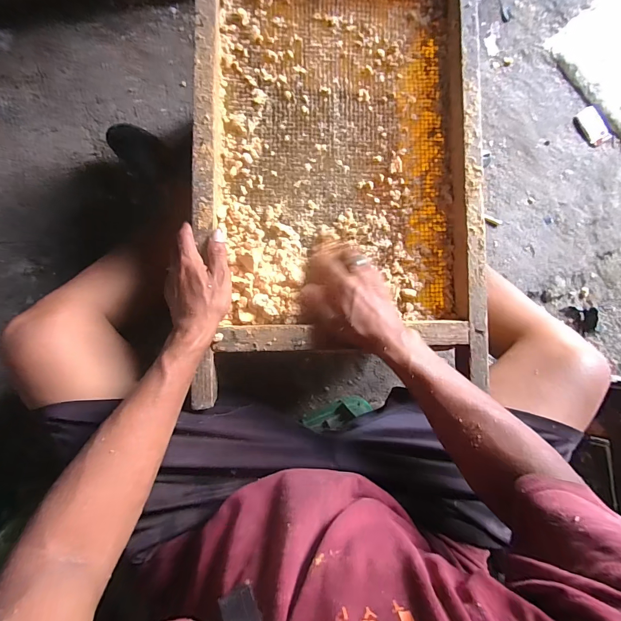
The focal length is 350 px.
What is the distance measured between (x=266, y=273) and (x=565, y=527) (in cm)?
40.8

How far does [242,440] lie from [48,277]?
2.060 feet

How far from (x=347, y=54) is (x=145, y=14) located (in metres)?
0.656

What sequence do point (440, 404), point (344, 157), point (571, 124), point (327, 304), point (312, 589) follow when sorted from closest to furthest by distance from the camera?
point (312, 589), point (440, 404), point (327, 304), point (344, 157), point (571, 124)

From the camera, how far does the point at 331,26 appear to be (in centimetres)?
53.1

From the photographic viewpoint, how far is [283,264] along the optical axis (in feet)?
1.706

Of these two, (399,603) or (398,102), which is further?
(398,102)

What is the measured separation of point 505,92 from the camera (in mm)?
939

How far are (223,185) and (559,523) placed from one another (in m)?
0.521

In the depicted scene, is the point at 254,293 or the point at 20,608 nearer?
the point at 20,608

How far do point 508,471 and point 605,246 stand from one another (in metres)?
0.919

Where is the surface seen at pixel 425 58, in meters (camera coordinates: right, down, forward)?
(0.190, -0.417, 0.550)

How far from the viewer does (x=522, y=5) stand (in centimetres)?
96.3

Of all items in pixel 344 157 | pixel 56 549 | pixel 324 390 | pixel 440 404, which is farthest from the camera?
pixel 324 390

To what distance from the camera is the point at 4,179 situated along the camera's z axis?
0.769m

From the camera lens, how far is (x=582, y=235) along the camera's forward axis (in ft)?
3.102

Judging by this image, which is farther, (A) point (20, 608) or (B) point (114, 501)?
(B) point (114, 501)

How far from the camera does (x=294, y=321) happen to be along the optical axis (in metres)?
0.504

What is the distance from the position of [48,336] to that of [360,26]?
0.643 meters

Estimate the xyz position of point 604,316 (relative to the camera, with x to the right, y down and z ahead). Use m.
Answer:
(0.791, 0.012, 0.948)

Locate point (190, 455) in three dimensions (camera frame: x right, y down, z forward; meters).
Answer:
(-0.142, 0.169, 0.431)

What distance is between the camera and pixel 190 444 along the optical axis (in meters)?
0.437

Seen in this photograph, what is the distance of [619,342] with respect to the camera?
0.929m
